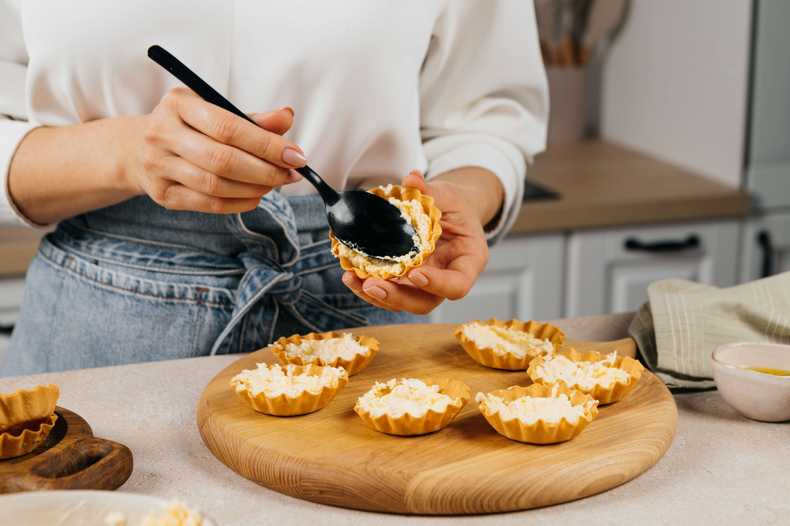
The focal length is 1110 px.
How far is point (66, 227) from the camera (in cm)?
90.5
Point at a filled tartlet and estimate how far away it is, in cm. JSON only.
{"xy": [538, 412], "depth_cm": 66.8}
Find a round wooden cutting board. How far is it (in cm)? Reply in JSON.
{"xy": [442, 454], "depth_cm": 65.6}
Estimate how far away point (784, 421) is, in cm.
72.3
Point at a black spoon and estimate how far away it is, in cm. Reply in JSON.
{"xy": [342, 207], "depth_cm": 76.7}
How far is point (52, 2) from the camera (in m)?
0.816
